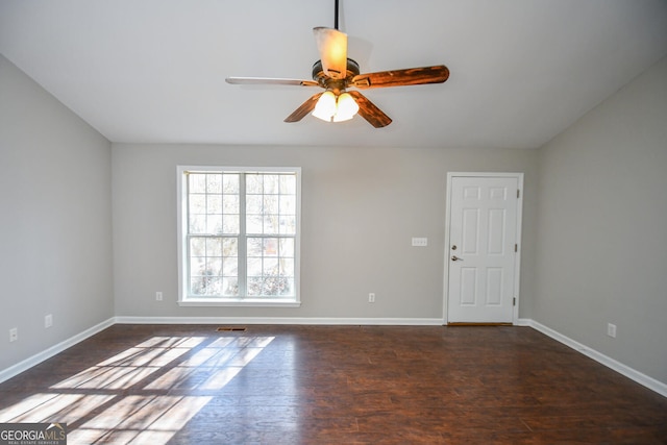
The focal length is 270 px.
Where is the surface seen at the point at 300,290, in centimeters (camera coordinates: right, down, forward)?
(-45, 92, 374)

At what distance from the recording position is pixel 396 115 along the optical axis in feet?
10.1

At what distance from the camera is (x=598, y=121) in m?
2.96

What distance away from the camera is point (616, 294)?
9.07 ft

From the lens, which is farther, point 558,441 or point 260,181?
point 260,181

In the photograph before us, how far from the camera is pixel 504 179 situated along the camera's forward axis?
3752 mm

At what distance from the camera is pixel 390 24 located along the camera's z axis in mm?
2137

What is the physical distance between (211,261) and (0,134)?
2288mm

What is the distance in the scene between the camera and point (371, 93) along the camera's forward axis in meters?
2.76

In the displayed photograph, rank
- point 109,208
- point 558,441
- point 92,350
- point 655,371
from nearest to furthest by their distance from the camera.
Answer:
point 558,441
point 655,371
point 92,350
point 109,208

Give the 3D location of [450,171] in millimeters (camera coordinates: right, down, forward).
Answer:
(1600, -697, 3746)

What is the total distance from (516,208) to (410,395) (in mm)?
2882

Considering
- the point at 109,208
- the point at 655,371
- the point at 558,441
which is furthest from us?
the point at 109,208

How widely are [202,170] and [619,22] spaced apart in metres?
4.36

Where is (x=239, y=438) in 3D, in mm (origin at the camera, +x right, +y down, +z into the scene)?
(-636, 1454, 1851)

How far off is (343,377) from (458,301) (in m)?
2.09

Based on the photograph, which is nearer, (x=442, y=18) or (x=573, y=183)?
(x=442, y=18)

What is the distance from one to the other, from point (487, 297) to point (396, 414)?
7.96 ft

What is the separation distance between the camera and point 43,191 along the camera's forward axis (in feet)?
9.00

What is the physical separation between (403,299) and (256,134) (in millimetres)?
2921

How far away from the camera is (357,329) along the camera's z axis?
363 centimetres

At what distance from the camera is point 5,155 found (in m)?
2.42

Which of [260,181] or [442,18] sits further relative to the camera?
[260,181]
